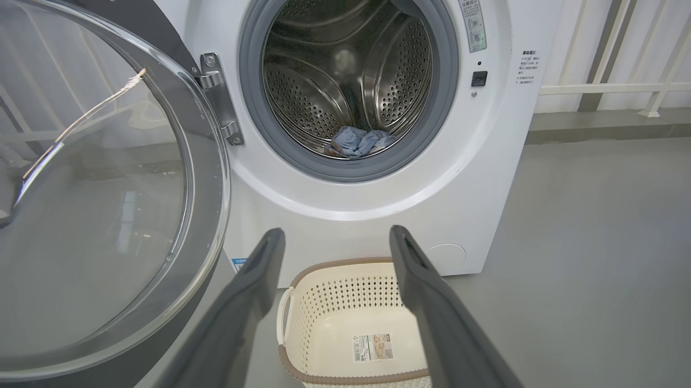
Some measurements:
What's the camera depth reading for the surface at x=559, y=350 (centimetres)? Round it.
45

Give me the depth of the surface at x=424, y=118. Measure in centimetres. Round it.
41

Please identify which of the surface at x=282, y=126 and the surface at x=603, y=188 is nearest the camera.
surface at x=282, y=126

